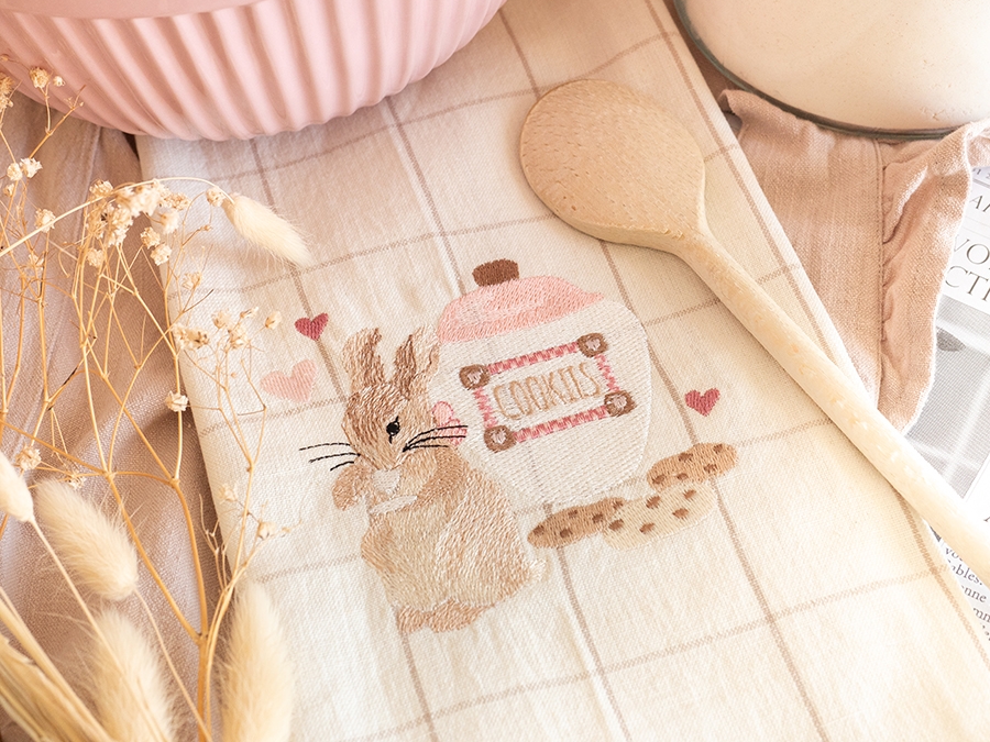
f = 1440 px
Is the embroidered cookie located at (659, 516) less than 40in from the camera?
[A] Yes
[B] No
[A] Yes
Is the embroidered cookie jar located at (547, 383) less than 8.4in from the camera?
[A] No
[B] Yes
[A] No
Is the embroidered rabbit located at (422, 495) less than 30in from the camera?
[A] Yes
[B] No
[A] Yes
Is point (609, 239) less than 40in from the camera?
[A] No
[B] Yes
[B] Yes
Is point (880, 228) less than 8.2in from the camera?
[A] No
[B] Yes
[A] No
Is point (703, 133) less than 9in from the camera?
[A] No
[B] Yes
[A] No
